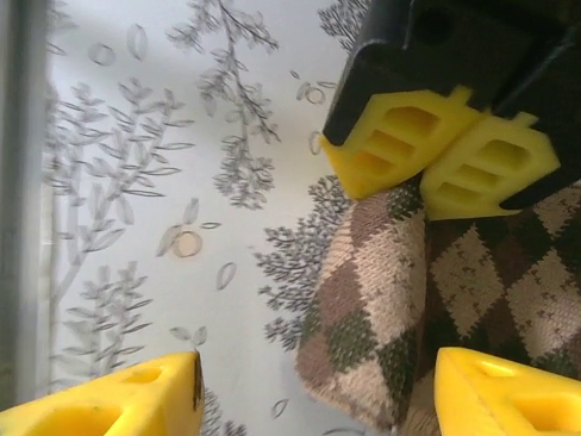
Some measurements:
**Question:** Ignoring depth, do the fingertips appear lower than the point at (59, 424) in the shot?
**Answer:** no

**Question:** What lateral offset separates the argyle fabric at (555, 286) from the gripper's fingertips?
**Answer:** right: 7.7 cm

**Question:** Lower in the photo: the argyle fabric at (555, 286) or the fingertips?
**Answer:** the fingertips

